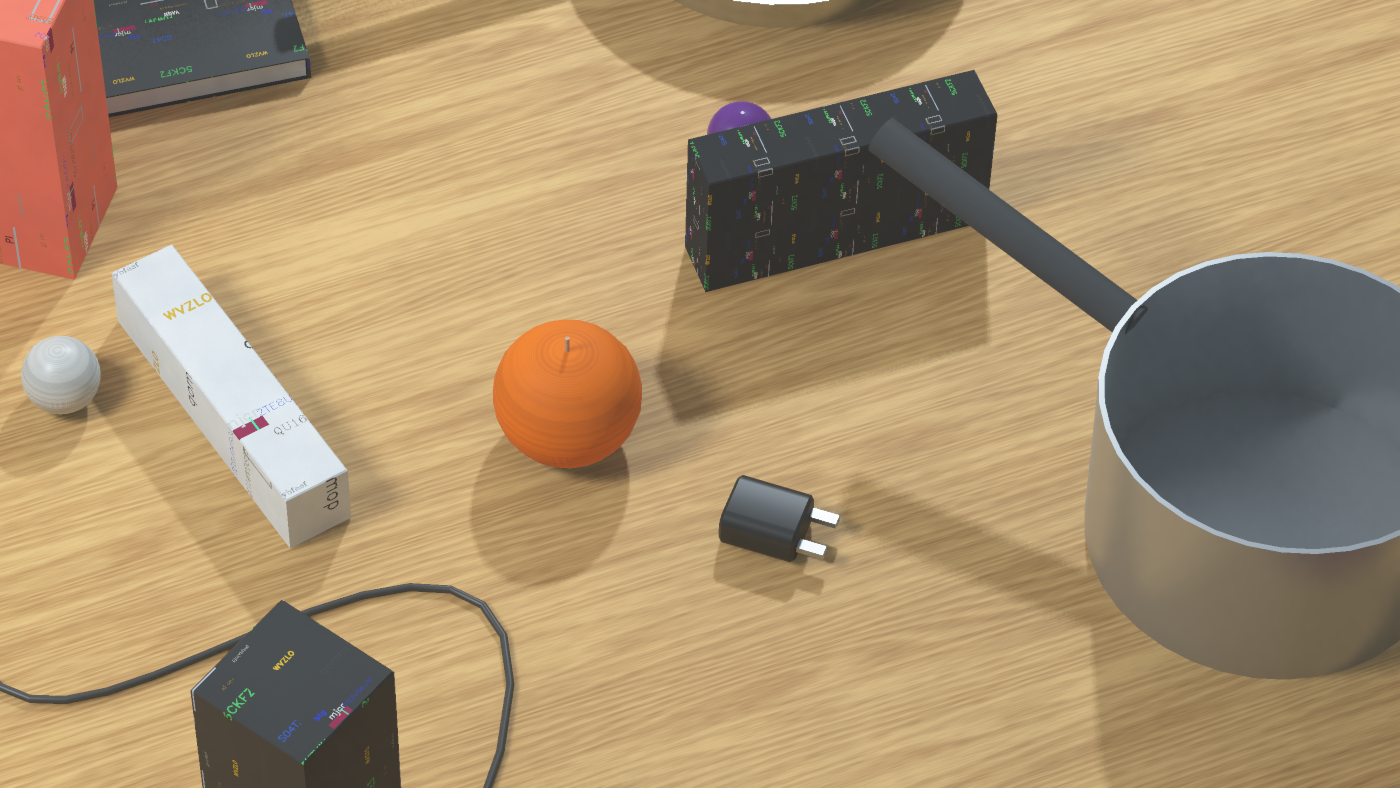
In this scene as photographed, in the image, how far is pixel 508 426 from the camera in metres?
2.319

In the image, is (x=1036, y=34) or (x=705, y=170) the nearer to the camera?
(x=705, y=170)

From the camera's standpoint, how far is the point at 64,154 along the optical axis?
2359 millimetres

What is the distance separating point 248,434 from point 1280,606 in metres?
0.552

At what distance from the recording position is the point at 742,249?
7.918 ft

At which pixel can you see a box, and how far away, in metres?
(232, 396), 2.324 metres

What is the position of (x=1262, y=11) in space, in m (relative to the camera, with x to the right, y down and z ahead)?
(0.335, -0.228, 2.578)

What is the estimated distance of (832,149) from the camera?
7.802ft

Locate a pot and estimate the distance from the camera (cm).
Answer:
(1229, 442), 236.8 cm

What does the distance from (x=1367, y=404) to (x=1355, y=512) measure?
65 millimetres

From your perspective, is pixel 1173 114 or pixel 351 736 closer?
pixel 351 736

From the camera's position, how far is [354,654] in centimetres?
201.4

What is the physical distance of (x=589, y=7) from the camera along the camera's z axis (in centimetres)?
256.8

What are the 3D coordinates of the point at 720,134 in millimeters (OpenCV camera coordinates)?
(11, -143, 2383)

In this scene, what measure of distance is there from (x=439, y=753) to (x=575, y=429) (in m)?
0.192

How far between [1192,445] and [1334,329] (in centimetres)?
10.1

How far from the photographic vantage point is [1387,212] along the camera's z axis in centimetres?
248.1

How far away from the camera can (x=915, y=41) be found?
8.388 feet

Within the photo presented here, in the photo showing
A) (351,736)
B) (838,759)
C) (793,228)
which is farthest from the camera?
(793,228)
